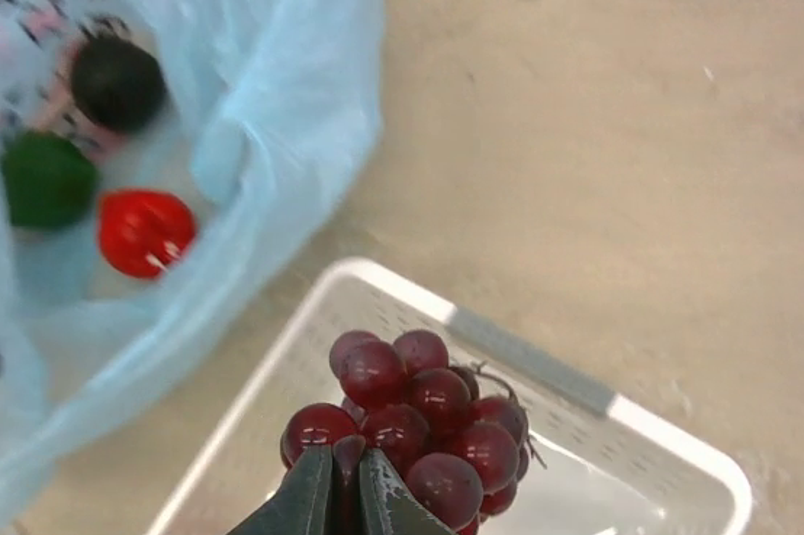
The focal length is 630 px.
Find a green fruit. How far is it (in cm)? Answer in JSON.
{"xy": [48, 170], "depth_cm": 42.8}
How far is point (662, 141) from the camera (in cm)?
38.1
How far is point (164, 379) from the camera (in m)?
0.30
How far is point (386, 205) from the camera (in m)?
0.41
